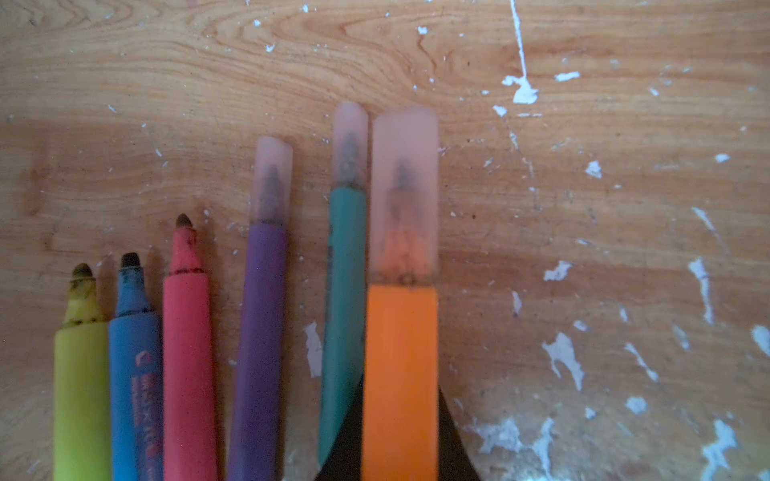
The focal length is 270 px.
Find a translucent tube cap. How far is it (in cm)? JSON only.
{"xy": [271, 187], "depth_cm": 11.4}
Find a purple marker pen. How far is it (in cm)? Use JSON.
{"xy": [258, 378], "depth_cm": 10.1}
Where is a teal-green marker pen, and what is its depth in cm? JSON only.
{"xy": [346, 277], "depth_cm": 10.3}
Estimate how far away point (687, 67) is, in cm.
12.0
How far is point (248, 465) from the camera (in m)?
0.095
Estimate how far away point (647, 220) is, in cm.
10.9
